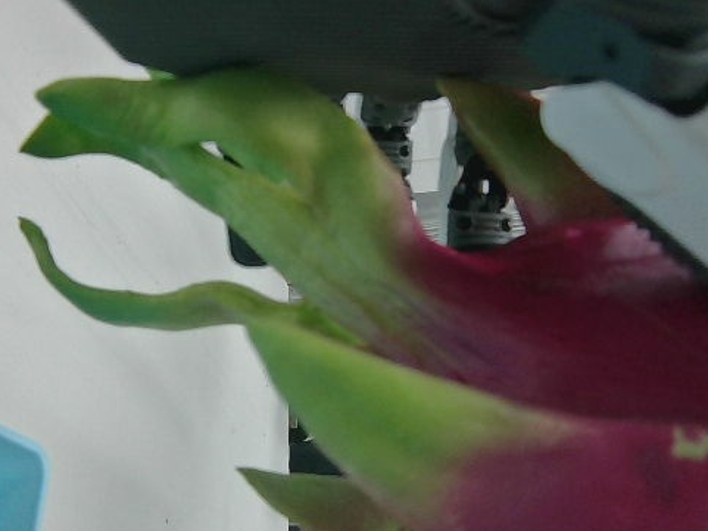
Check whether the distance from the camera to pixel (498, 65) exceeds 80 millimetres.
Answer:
Yep
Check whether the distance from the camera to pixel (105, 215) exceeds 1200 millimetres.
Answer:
Nope
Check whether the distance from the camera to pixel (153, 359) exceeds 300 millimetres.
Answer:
Yep
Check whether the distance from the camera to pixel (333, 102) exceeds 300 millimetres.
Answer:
Nope
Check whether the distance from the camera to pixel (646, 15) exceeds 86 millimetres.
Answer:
Nope
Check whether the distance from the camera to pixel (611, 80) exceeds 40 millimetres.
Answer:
Yep
